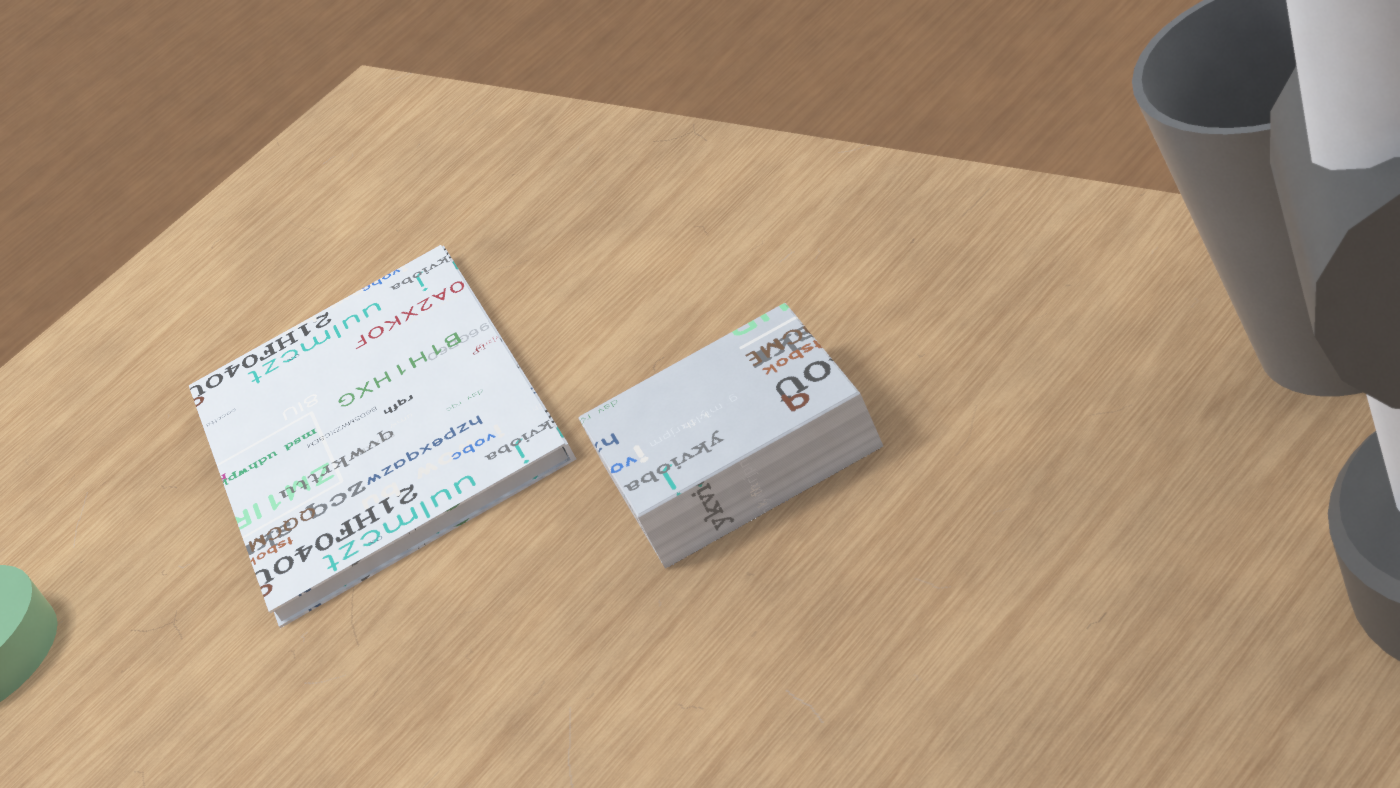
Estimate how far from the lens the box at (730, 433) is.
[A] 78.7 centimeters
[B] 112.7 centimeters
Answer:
[A] 78.7 centimeters
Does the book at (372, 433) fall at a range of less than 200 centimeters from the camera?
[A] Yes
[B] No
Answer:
[A] Yes
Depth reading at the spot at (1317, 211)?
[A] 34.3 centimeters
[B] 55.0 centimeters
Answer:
[B] 55.0 centimeters
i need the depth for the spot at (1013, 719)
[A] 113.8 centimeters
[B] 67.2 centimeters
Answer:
[B] 67.2 centimeters
